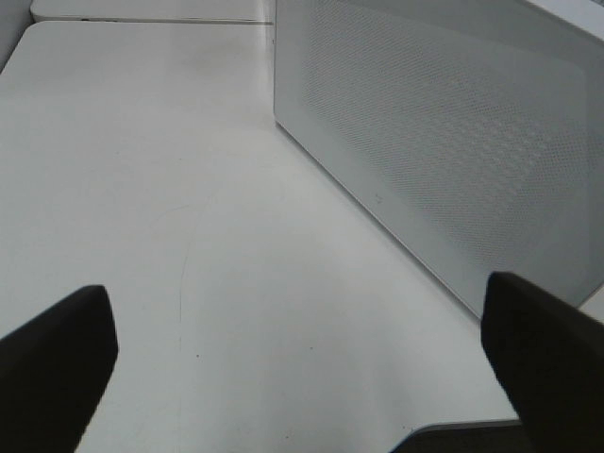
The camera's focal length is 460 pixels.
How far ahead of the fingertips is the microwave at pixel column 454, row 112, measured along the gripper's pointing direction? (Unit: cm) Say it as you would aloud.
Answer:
twenty-three centimetres
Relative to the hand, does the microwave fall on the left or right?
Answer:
right
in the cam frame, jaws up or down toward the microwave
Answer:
up
